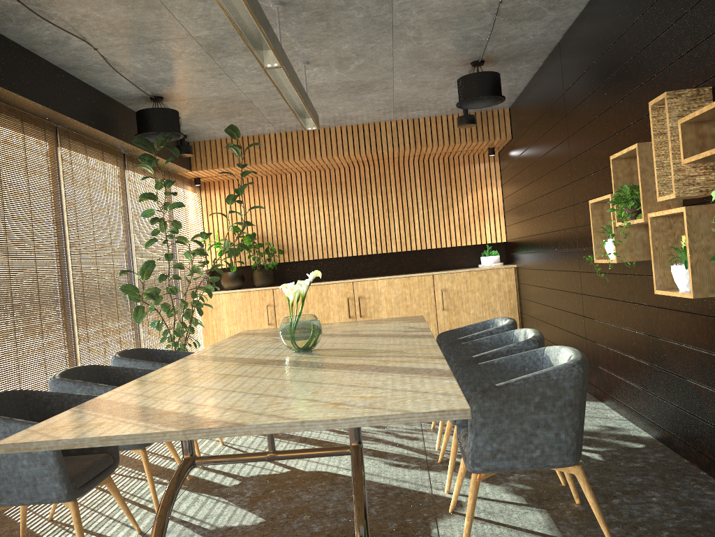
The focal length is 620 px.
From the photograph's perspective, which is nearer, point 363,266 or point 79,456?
point 79,456

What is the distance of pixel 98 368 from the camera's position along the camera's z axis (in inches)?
181

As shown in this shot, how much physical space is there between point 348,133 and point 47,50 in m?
4.47

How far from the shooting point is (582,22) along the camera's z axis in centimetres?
536

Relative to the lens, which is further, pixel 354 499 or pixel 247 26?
pixel 247 26

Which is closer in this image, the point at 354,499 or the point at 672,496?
the point at 354,499

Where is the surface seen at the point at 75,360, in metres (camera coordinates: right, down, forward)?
(-2.67, 0.87, 5.84)

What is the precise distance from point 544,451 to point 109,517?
281 cm

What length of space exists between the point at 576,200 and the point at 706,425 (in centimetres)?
275

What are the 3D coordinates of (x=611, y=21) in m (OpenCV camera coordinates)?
(1.93, -1.88, 4.71)

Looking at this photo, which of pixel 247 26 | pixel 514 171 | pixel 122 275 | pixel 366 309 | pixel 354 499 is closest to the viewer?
pixel 354 499

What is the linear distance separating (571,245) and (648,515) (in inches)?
135

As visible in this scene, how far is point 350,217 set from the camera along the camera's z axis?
32.9 feet

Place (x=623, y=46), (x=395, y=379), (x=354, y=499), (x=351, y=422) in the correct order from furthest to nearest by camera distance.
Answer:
(x=623, y=46)
(x=395, y=379)
(x=354, y=499)
(x=351, y=422)

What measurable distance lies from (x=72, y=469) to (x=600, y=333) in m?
4.41

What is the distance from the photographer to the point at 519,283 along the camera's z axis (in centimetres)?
916

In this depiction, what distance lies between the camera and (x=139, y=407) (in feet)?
9.18

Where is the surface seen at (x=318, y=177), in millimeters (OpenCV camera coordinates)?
(-630, -1469, 10062)

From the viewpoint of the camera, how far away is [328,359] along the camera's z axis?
3.78 m

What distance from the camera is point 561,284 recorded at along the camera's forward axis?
6848 millimetres

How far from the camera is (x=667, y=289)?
12.1ft

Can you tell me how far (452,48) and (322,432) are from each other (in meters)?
3.85

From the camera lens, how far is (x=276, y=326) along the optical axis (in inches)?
375
